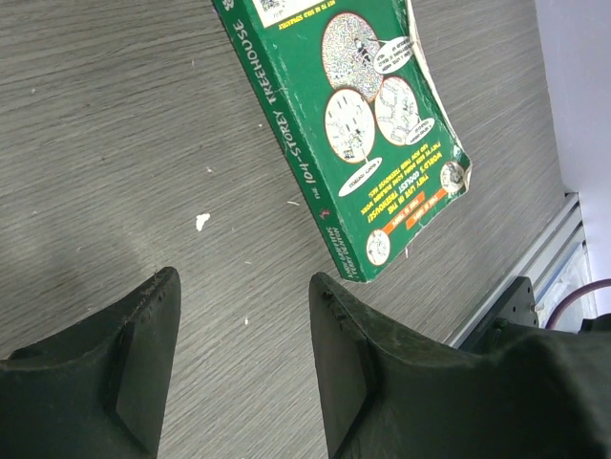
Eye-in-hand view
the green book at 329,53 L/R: right
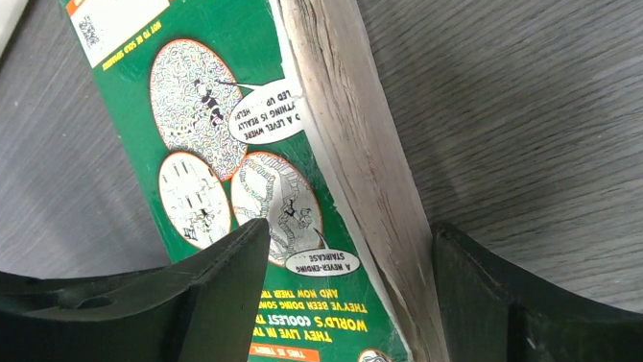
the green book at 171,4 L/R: left
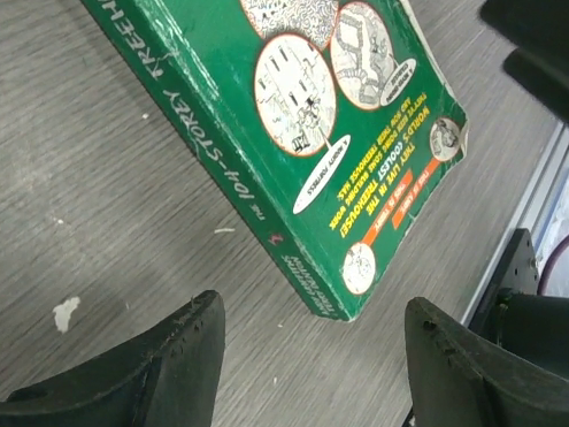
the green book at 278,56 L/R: left
